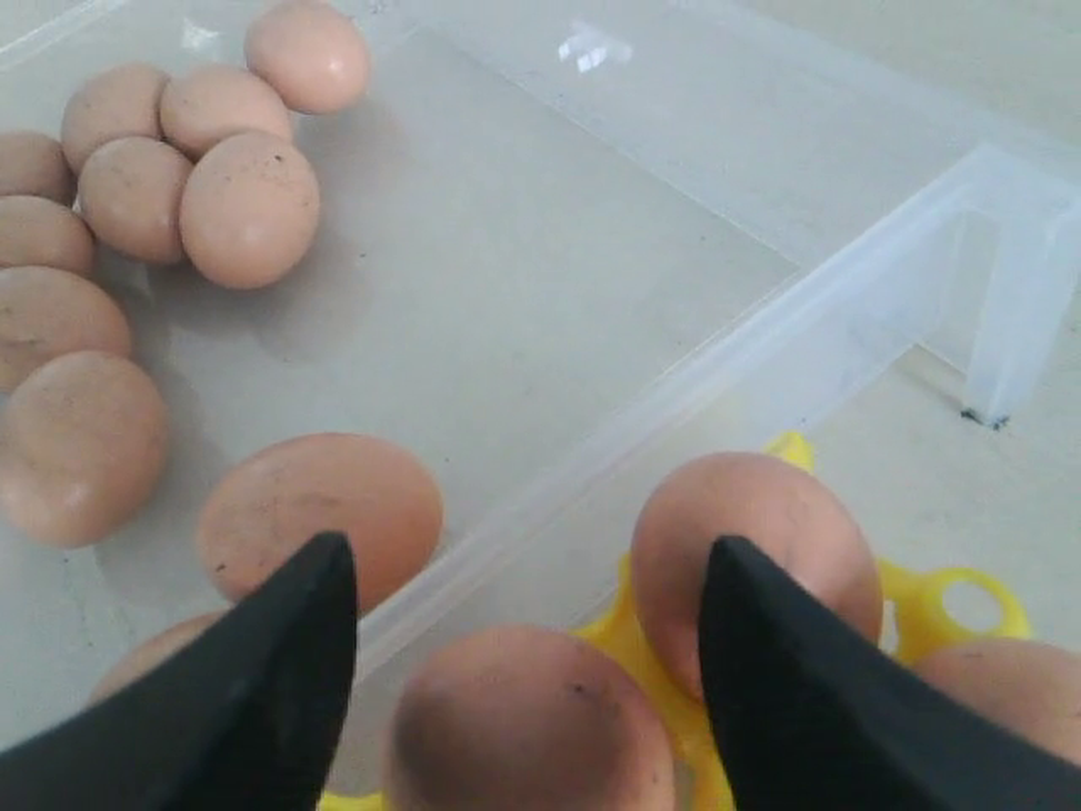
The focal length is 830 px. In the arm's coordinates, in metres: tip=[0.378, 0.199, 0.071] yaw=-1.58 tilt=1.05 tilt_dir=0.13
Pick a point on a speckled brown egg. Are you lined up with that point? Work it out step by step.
Speckled brown egg: at (519, 717)
Going straight down, the gripper lands at: (547, 620)
Gap right in the picture ~ -0.003 m
Gap up in the picture ~ -0.016 m
Picture right, in the arm's axes = (cos(yaw), sin(yaw)) = (cos(-1.58), sin(-1.58)) = (-0.009, -1.000)
Picture up, in the arm's axes = (-sin(yaw), cos(yaw)) = (1.000, -0.009)
Move = gap right * picture right + gap up * picture up = -0.003 * (-0.009, -1.000) + (-0.016) * (1.000, -0.009) = (-0.016, 0.003) m
Target = tip + move = (0.378, 0.199) + (-0.016, 0.003) = (0.362, 0.202) m
Distance to move = sqrt((-0.016)**2 + 0.003**2) = 0.016 m
Lined up (within 0.02 m)? 0.016 < 0.02, so yes
